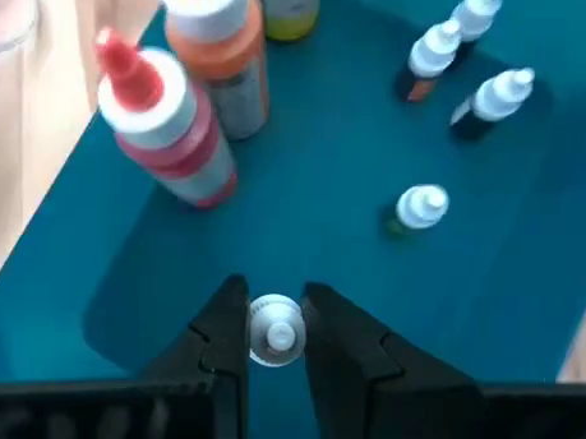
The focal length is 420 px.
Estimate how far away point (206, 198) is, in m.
0.191
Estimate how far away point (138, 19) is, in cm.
23.5
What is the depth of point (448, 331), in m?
0.196
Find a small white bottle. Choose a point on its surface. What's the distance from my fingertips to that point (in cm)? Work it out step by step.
Where the fingertips would meet: pixel (280, 295), depth ≈ 11.0 cm
Small white bottle: pixel (475, 10), depth ≈ 17.7 cm
Forward = object depth - fingertip depth = 17.7 - 11.0 = 6.7 cm
Right of the fingertips ≈ 9.1 cm
Down from the fingertips ≈ -11.1 cm
Distance = sqrt(forward^2 + right^2 + down^2) = sqrt(6.7^2 + 9.1^2 + (-11.1)^2) = 15.8 cm
